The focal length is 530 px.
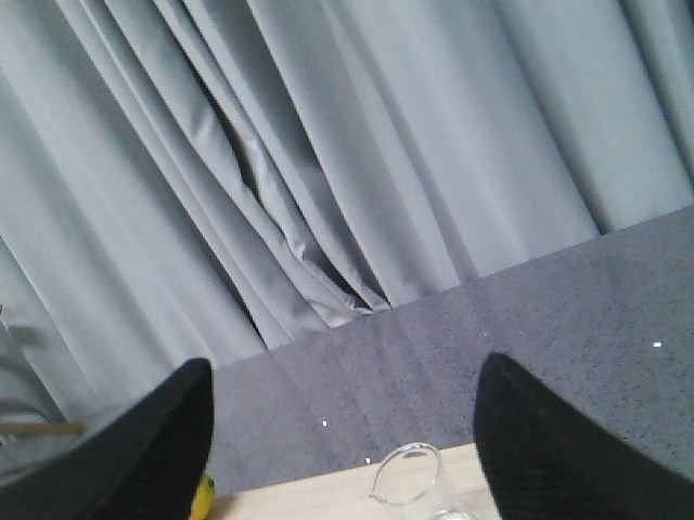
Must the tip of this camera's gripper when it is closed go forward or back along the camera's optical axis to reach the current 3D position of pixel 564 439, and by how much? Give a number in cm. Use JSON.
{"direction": "back", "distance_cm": 3.8}

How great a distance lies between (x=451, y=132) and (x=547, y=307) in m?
0.244

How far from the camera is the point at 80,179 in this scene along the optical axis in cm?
82.6

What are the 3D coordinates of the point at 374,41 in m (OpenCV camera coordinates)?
(0.029, -0.261, 0.672)

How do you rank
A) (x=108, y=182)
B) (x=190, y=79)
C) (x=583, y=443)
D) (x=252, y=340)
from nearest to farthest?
(x=583, y=443)
(x=190, y=79)
(x=108, y=182)
(x=252, y=340)

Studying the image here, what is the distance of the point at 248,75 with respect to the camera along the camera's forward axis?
673mm

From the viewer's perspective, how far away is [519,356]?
521mm

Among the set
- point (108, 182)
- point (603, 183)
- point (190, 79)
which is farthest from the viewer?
point (108, 182)

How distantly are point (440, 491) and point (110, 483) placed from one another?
31.3cm

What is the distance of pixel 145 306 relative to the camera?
2.991ft

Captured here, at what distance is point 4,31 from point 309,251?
1.701ft

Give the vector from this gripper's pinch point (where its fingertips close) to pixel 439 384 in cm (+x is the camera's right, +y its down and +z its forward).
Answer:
(9.0, 10.7, 42.8)

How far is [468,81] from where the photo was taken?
0.624 metres

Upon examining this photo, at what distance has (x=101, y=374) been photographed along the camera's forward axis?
0.982m

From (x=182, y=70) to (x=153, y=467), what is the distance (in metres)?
0.709

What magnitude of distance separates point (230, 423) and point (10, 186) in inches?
20.77

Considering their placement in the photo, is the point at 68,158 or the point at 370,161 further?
the point at 68,158

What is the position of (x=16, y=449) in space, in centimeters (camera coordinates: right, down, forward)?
(-62.1, 37.2, 99.2)

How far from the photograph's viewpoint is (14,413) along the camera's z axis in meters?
1.017

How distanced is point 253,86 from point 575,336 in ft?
1.561

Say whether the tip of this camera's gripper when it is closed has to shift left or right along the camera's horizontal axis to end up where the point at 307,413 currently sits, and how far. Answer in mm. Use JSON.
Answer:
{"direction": "left", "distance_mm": 52}

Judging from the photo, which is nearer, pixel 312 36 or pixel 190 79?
pixel 312 36

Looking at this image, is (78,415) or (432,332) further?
(78,415)

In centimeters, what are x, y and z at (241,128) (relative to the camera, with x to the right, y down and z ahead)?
(-14.6, -16.0, 70.5)

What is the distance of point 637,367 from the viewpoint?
43.3 centimetres

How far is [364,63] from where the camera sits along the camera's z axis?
0.688 meters

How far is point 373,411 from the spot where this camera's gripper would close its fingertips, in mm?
465
